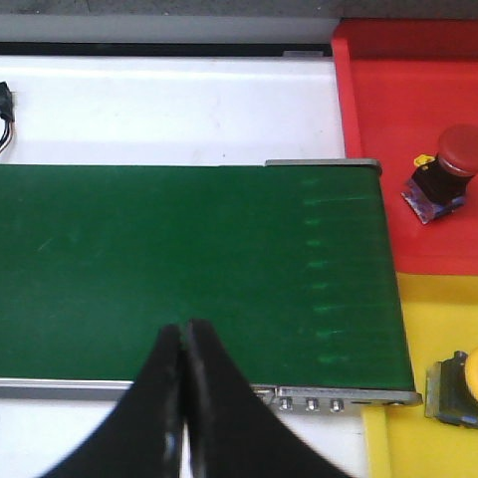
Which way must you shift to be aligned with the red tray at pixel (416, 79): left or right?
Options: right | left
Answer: right
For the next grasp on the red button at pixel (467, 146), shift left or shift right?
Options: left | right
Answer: right
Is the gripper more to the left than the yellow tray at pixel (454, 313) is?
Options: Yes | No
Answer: Yes
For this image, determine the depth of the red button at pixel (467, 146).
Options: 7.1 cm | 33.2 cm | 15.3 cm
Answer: 33.2 cm
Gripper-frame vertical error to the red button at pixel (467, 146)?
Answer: 0.5 cm up.
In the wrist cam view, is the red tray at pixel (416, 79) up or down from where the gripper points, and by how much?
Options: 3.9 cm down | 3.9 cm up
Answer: 3.9 cm up
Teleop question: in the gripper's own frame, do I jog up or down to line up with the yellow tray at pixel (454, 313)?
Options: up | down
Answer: down
